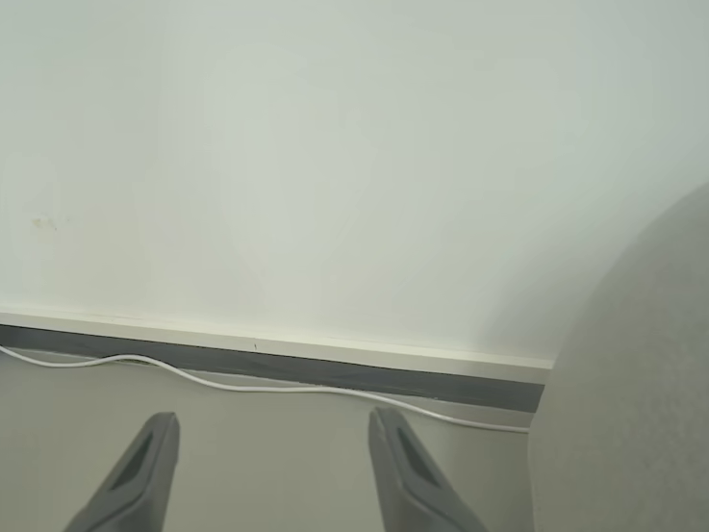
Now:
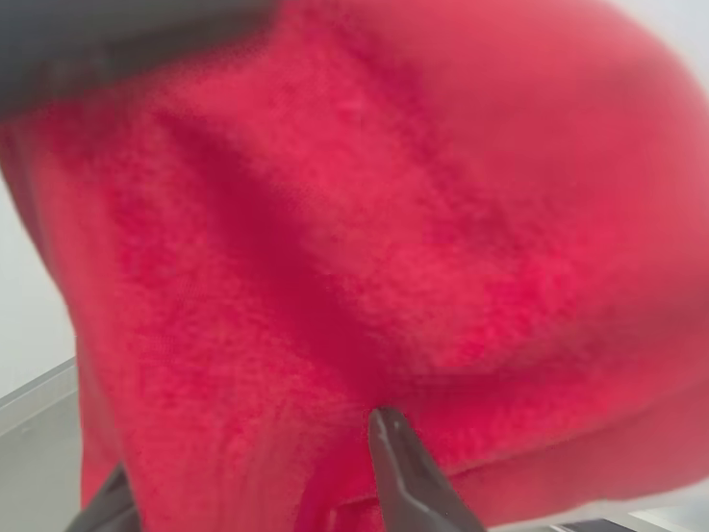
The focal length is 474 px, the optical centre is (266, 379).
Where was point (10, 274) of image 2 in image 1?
out of view
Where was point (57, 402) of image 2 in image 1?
out of view
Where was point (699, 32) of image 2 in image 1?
out of view
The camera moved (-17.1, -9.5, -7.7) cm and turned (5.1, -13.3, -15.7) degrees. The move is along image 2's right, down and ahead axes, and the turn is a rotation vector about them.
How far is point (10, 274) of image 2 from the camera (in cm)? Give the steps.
In image 1: out of view, so can't triangulate
Depth by eye ≈ 70.9 cm
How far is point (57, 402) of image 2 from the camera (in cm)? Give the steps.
In image 1: out of view, so can't triangulate
Depth by eye ≈ 87.0 cm
